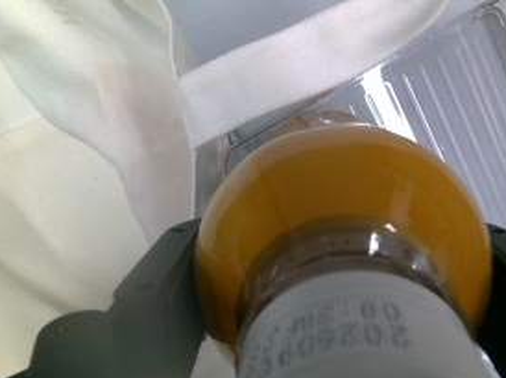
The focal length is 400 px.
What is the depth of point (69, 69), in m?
0.154
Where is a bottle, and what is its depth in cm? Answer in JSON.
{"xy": [342, 255], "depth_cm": 7.0}
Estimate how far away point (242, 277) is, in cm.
7.8
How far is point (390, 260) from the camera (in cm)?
6.9
